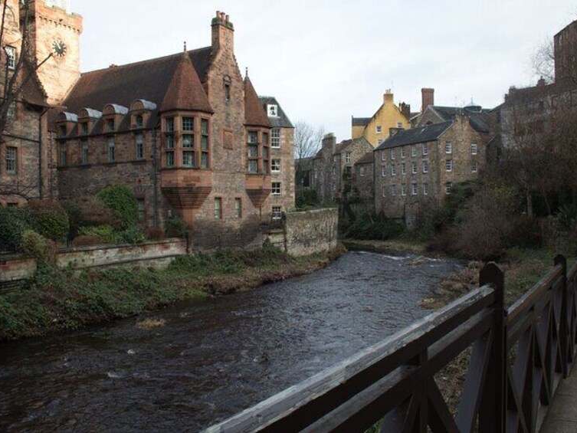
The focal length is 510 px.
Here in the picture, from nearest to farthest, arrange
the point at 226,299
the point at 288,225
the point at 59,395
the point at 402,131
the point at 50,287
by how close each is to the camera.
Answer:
the point at 59,395
the point at 50,287
the point at 226,299
the point at 288,225
the point at 402,131

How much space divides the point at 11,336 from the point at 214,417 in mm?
8462

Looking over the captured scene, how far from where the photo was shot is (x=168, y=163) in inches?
1077

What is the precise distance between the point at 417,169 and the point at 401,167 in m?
2.44

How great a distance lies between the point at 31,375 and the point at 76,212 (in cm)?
1415

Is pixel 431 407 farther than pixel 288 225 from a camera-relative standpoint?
No

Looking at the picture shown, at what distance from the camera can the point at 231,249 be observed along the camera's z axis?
29.5m

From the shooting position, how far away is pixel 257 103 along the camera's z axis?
32674 millimetres

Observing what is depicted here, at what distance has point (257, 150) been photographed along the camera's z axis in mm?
32549

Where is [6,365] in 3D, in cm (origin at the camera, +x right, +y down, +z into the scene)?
(-696, 369, 1261)

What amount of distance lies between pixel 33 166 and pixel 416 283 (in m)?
20.6

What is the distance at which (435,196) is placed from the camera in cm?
4838

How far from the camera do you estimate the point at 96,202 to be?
2563 cm

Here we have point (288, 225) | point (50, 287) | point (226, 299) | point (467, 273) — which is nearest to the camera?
point (50, 287)

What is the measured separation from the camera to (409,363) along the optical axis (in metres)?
2.06

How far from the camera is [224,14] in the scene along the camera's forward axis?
96.4 ft

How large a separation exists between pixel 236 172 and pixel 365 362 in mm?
29277

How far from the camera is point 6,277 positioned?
1732cm

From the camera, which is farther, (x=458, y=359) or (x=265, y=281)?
(x=265, y=281)

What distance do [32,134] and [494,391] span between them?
28470 millimetres

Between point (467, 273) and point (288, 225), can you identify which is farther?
point (288, 225)

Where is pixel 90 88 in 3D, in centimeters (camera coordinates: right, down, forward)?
(-1343, -866, 3455)

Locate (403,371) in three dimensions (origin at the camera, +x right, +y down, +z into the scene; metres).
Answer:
(0.45, 0.61, 2.01)
